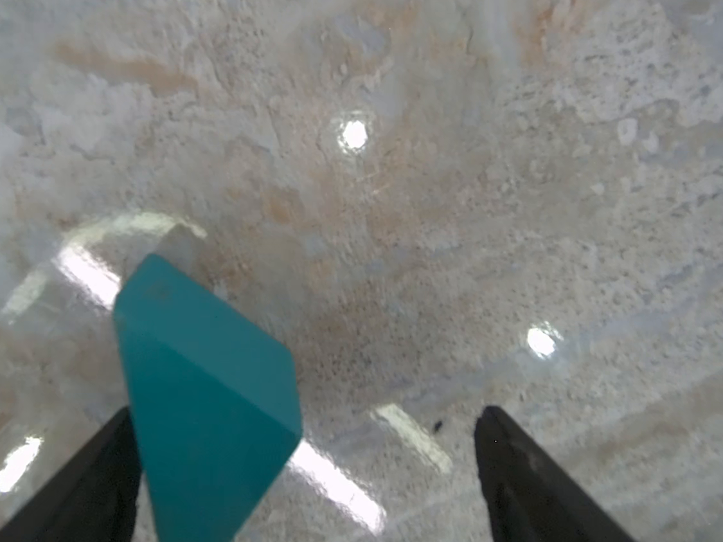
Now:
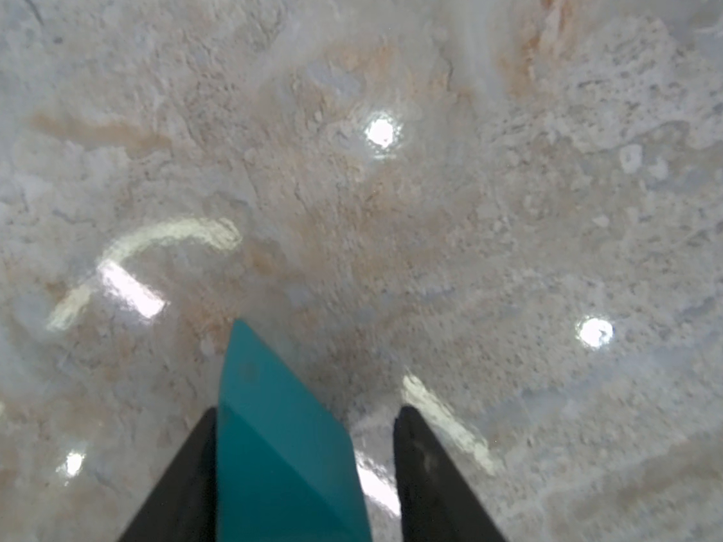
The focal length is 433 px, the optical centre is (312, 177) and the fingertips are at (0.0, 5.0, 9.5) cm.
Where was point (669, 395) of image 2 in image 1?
[648, 356]
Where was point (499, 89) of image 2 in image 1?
[514, 56]
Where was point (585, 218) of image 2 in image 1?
[583, 185]
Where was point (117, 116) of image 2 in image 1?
[143, 53]
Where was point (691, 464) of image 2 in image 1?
[663, 421]
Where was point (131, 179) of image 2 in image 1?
[154, 118]
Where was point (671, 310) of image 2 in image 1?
[654, 275]
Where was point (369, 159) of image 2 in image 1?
[389, 114]
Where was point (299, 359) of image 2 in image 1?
[310, 309]
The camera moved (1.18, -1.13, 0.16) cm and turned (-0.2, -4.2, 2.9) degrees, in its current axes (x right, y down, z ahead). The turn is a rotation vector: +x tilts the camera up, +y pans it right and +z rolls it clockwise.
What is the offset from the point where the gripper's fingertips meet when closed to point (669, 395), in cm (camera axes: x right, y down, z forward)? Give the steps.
Same point in image 1: (648, 356)
Lens distortion: small
With the camera's turn undone = (648, 356) rotated by (0.2, 4.2, -2.9) degrees = (711, 346)
Parallax in y = 346 − 395 = -49 px
Pixels from centre = 346 − 177 = 169 px
Depth = (focal length × move down − pixels from centre × move ahead) / parallax = (433 × (-1.13) − 169 × 0.16) / (-49) = (-489.29 − 27.04) / (-49) = -516.33 / (-49) = 10.5 cm
Right of the camera ≈ 8.7 cm
Down from the camera ≈ 5.0 cm
Offset = (right, down, depth) − fingertips = (8.7, 5.0, 10.5) − (0.0, 5.0, 9.5) = (8.7, 0.0, 1.0) cm
Is that point where the fingertips would close? no
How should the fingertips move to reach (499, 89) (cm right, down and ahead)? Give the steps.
Same point in image 1: (514, 56)
Lens distortion: small
With the camera's turn undone = (514, 56) rotated by (0.2, 4.2, -2.9) degrees = (548, 38)
Parallax in y = 38 − 89 = -51 px
Pixels from centre = 38 − 177 = -139 px
Depth = (focal length × move down − pixels from centre × move ahead) / parallax = (433 × (-1.13) − (-139) × 0.16) / (-51) = (-489.29 − (-22.24)) / (-51) = -467.05 / (-51) = 9.2 cm
Right of the camera = (x − centre x) × depth / focal length = (499 − 312) × 9.2 / 433 = 4.0 cm
Down from the camera = (y − centre y) × depth / focal length = (89 − 177) × 9.2 / 433 = -1.9 cm
Offset = (right, down, depth) − fingertips = (4.0, -1.9, 9.2) − (0.0, 5.0, 9.5) = (4.0, -6.9, -0.3) cm
Is that point where the fingertips would close? no
